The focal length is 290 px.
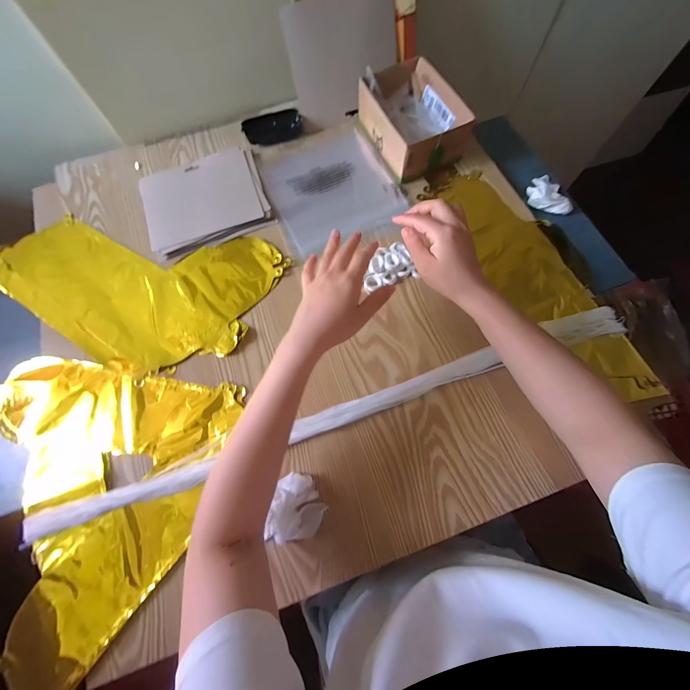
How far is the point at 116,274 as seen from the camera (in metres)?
0.48

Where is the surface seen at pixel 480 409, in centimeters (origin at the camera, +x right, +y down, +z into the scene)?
(18.1, 8.6, 38.9)

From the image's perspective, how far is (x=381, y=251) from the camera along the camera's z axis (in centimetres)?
45.7

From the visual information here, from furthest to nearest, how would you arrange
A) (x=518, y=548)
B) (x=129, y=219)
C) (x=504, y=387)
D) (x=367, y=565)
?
(x=129, y=219)
(x=518, y=548)
(x=504, y=387)
(x=367, y=565)

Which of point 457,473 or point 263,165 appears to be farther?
point 263,165

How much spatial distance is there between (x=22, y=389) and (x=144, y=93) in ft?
1.78

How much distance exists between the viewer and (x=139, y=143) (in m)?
0.58

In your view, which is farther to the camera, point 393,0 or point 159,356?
point 393,0

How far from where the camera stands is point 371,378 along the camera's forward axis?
40.7 cm

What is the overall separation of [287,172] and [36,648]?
2.452 ft

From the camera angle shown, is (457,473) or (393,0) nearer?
(457,473)

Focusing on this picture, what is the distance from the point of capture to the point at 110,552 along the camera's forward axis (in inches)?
13.85

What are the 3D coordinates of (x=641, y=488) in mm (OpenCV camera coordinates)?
(246, 119, 242)

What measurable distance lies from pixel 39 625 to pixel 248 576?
1.038 feet

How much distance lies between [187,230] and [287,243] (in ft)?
0.58

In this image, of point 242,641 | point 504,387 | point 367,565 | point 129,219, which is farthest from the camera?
point 129,219

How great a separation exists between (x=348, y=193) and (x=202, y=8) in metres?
0.38

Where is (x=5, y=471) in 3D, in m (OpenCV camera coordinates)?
(-0.485, 0.181, 0.416)

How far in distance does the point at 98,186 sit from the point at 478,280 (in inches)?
27.34

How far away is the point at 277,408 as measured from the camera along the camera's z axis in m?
0.28

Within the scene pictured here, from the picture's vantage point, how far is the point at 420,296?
446 millimetres

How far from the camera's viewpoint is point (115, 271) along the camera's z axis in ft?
1.59

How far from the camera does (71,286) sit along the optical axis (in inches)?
18.56
